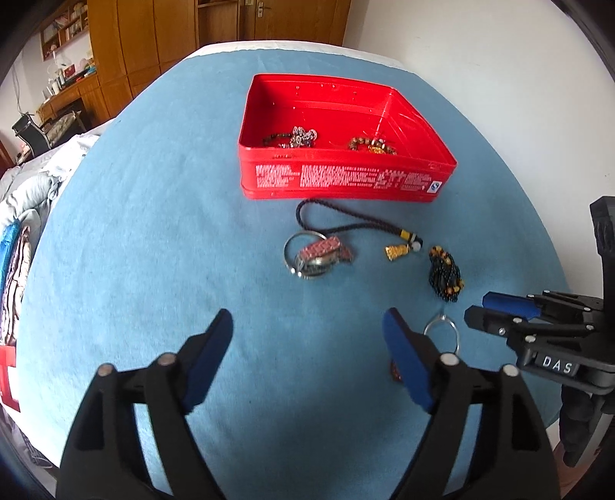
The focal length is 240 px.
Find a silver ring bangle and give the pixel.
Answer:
(442,334)

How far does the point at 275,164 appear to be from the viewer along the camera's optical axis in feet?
0.676

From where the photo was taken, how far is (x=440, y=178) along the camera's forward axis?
0.237 metres

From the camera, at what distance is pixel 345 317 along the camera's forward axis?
192 millimetres

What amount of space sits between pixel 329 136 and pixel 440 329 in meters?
0.295

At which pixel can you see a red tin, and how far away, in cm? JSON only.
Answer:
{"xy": [345, 180], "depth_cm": 23.3}

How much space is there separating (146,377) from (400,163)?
25.5 cm

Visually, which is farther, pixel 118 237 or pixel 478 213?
pixel 478 213

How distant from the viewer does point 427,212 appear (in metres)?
0.268

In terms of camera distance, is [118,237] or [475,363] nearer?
[475,363]

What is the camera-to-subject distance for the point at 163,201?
0.230 m

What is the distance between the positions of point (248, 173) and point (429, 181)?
20.1 cm

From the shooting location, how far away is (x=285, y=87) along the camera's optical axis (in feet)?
1.051

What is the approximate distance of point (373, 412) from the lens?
15.2cm

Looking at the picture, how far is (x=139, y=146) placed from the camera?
11.03 inches

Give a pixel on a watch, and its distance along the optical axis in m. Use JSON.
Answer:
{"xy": [318, 256], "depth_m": 0.199}

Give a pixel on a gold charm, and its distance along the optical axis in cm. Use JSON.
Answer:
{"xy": [397, 251], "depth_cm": 22.8}

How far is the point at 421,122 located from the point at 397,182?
137mm

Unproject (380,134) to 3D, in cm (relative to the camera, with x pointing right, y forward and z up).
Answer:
(12.0, 34.4, 19.7)

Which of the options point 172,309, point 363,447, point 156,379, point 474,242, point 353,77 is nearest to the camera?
point 156,379

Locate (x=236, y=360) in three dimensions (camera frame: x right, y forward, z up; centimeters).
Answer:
(-5.5, 16.3, -8.2)
